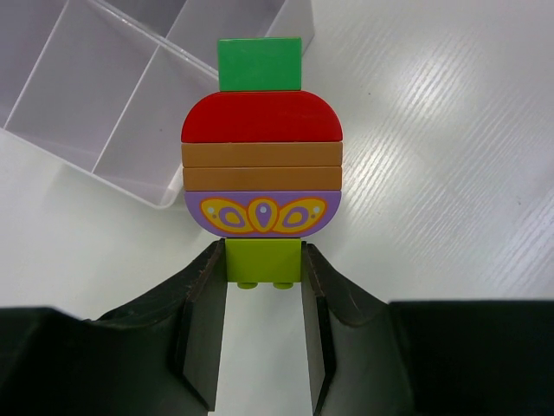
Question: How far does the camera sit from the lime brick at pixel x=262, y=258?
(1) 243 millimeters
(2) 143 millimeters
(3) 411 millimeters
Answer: (2)

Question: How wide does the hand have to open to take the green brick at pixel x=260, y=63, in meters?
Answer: 0.019 meters

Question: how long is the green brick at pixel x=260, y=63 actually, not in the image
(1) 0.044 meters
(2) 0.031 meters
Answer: (2)

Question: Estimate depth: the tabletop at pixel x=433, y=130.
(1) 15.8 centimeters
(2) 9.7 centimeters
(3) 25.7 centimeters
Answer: (3)

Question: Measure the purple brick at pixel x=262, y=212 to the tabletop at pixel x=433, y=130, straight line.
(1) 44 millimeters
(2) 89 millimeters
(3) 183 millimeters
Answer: (3)

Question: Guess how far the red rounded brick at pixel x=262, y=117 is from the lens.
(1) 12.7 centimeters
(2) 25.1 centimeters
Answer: (1)

